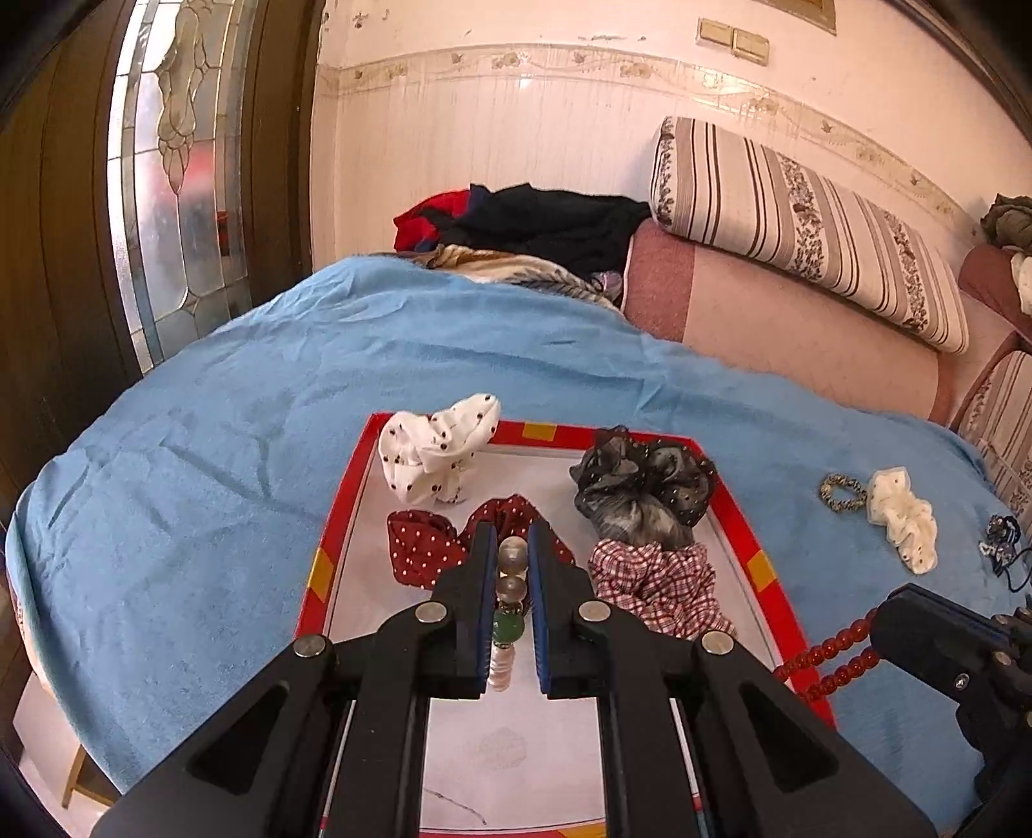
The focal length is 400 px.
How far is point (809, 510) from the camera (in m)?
0.297
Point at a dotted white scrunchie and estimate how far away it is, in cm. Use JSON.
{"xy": [424, 455], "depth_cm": 20.6}
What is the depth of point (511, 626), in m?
0.117
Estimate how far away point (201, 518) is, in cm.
20.9
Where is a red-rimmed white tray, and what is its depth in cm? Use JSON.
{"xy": [514, 763], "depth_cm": 13.2}
